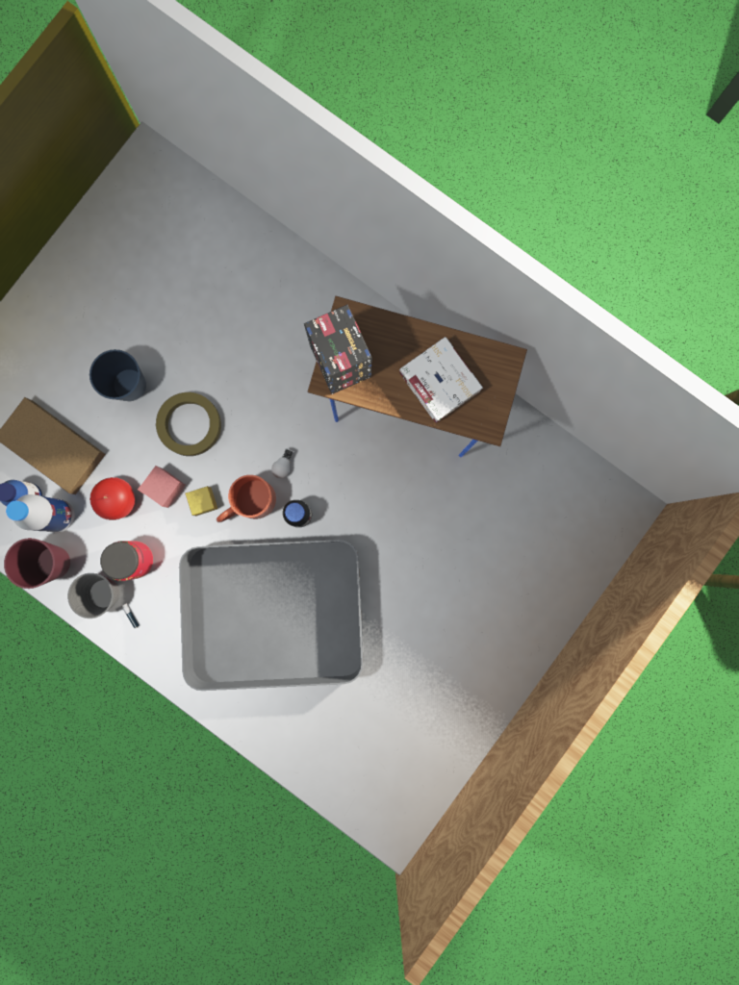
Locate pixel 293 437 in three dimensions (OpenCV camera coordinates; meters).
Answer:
(-0.131, -0.096, 1.530)

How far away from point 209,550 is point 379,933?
1.144 meters

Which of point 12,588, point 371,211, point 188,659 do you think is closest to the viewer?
point 371,211

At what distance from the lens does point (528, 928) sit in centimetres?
208.8

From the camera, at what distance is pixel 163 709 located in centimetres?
212.0

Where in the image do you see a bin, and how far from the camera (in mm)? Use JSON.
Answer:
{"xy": [270, 615], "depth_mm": 1506}

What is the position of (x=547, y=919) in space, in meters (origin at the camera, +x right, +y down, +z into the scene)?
(0.421, 1.011, 2.090)

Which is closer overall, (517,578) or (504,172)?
(517,578)

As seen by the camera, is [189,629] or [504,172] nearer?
[189,629]

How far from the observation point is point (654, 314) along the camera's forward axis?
7.184ft

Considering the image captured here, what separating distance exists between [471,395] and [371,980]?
156.1cm

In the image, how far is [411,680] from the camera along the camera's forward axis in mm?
1503

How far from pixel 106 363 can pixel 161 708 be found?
3.215 ft

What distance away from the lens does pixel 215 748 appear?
2114 mm

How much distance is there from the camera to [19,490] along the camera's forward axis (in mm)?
1437

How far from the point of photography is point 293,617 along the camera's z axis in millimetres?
1506

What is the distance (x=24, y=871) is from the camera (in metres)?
2.093

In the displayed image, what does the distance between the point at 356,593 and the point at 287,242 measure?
0.626 metres
